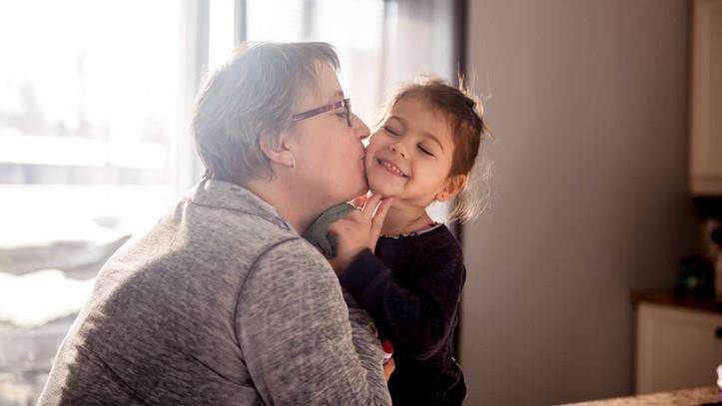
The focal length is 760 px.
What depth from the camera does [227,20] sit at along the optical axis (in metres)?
2.70

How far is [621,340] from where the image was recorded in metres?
3.93

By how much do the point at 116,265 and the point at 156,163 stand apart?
1.46 metres

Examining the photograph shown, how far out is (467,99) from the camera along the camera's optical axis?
1780 millimetres

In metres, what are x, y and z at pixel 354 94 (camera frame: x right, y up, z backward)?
(-0.03, 0.42, -2.97)

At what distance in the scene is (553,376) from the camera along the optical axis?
3.74 m

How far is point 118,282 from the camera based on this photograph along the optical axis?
1.13 m

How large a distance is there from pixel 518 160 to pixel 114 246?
74.9 inches

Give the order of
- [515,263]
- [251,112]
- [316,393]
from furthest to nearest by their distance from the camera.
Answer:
[515,263]
[251,112]
[316,393]

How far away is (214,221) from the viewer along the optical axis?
113 cm

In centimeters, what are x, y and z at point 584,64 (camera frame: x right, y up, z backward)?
(110, 68, -376)

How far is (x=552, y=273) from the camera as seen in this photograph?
3.70 meters

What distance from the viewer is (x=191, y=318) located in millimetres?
1067

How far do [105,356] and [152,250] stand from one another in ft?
0.54

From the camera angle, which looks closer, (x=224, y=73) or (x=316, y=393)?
(x=316, y=393)

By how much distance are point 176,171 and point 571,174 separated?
78.9 inches

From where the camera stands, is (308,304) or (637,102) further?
(637,102)

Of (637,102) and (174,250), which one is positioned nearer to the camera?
(174,250)

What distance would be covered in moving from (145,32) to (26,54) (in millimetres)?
403

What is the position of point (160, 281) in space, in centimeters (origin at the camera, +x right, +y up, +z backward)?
(-29, -11, -109)

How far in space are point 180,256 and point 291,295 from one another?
173 millimetres

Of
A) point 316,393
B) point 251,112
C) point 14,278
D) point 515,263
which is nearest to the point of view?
point 316,393

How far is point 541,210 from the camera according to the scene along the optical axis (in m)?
3.65
